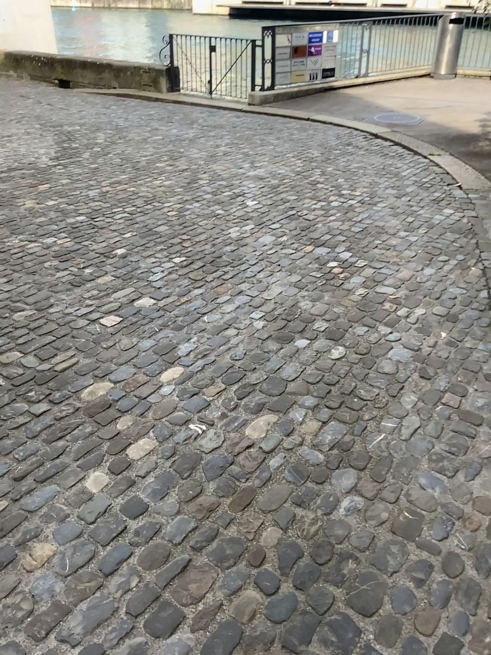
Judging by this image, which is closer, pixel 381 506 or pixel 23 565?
pixel 23 565

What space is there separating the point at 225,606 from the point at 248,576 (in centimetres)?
12

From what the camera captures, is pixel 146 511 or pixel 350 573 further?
pixel 146 511

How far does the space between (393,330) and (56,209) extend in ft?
10.2

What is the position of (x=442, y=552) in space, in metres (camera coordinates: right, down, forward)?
(0.63, 0.73, 1.71)

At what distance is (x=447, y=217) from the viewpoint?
4.55 metres

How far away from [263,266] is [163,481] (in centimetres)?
197

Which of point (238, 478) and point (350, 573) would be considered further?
point (238, 478)

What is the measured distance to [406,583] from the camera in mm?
1620

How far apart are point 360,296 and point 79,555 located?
2.17 metres

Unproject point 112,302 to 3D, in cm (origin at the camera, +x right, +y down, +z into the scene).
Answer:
(-77, -11, 316)

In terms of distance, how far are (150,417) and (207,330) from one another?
0.75 meters

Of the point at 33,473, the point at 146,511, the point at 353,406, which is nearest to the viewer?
the point at 146,511

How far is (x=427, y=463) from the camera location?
206cm

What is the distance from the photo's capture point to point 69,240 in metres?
4.00

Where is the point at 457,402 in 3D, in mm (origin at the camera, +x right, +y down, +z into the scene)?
(938, 357, 2387)

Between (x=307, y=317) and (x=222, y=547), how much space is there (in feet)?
5.12

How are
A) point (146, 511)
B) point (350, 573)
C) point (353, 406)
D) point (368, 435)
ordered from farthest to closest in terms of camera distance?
point (353, 406) → point (368, 435) → point (146, 511) → point (350, 573)

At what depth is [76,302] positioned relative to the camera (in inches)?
124

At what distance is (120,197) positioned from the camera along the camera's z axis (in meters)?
4.91

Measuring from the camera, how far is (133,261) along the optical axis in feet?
12.1

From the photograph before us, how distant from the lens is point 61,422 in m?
2.22

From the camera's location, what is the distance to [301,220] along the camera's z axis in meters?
4.45
